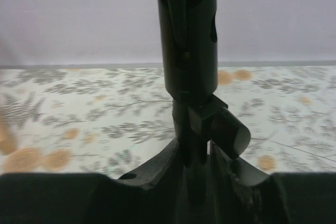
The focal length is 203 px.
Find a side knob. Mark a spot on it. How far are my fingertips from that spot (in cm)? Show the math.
Where the fingertips would meet: pixel (196, 139), depth ≈ 14.9 cm
Side knob: pixel (231, 133), depth ≈ 8.5 cm
Forward = object depth − fingertip depth = 8.5 − 14.9 = -6.4 cm
Right of the fingertips ≈ 1.5 cm
Down from the fingertips ≈ -1.0 cm
Straight-line distance = √(forward² + right² + down²) = √((-6.4)² + 1.5² + (-1.0)²) = 6.6 cm
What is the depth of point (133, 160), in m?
0.238
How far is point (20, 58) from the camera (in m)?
0.367
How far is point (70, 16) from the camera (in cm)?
31.4
